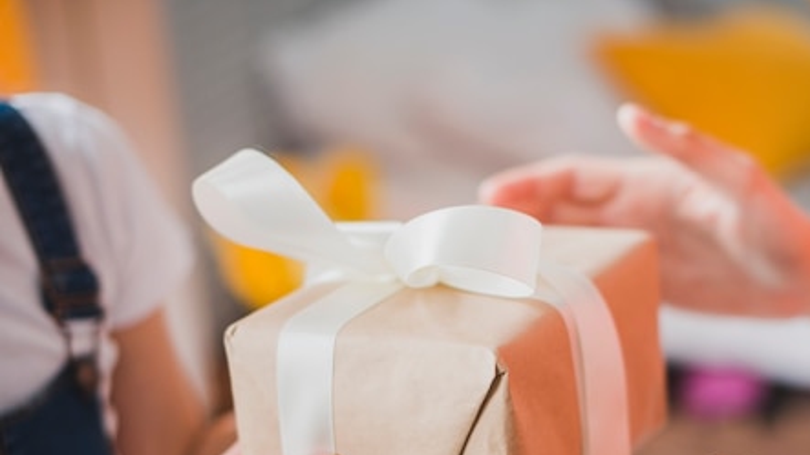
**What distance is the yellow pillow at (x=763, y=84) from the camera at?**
1.95 metres

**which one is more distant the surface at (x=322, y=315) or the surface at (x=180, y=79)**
the surface at (x=180, y=79)

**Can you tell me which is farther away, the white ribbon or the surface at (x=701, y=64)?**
the surface at (x=701, y=64)

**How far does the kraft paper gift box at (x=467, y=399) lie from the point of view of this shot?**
0.70 metres

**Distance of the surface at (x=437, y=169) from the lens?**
2.01 metres

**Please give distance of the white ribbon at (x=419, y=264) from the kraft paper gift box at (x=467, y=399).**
0.07 metres

